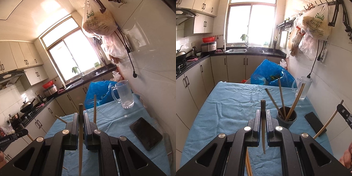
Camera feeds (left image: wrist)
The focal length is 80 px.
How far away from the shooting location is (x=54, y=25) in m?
1.76

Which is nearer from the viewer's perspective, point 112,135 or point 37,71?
point 112,135

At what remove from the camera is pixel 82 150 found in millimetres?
298

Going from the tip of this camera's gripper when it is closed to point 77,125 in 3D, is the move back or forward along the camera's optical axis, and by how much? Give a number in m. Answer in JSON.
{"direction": "back", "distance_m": 0.034}

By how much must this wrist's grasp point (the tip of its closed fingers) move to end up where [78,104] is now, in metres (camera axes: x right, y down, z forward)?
(-0.181, 0.288, 1.590)

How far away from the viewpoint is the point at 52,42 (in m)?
1.99

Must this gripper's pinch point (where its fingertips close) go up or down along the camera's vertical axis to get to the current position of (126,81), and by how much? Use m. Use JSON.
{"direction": "up", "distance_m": 0.086}

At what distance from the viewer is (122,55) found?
0.57 meters

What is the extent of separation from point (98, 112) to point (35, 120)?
107.1 centimetres

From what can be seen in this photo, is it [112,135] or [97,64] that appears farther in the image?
[97,64]

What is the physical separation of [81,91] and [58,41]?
5.144 ft

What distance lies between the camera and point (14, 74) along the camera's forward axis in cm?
101.1

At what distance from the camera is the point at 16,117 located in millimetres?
864

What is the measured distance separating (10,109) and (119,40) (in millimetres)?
1958

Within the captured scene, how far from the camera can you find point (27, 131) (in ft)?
0.54

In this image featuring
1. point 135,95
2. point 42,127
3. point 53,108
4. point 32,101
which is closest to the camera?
point 135,95

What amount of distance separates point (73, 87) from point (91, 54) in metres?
0.99

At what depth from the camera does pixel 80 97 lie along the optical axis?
1.67m

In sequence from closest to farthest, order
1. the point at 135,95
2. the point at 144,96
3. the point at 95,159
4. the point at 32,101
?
1. the point at 95,159
2. the point at 135,95
3. the point at 144,96
4. the point at 32,101

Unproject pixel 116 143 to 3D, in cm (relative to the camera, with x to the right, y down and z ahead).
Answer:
(2.9, 5.2, 6.4)

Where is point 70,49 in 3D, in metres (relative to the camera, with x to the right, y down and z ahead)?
(-0.444, -1.043, 2.005)

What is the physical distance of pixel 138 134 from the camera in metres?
0.24

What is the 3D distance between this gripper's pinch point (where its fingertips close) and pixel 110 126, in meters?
0.32

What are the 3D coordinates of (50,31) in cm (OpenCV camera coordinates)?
(-104.4, -172.8, 185.7)

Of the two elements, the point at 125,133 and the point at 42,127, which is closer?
the point at 125,133

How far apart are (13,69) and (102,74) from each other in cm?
169.4

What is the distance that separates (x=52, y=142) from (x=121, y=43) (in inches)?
27.08
